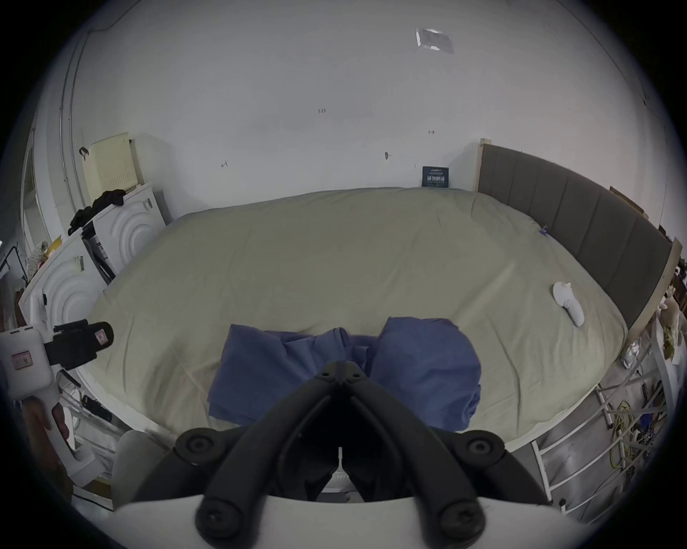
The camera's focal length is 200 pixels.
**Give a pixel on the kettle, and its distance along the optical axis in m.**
Not in view

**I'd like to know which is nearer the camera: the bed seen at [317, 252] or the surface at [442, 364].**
surface at [442, 364]

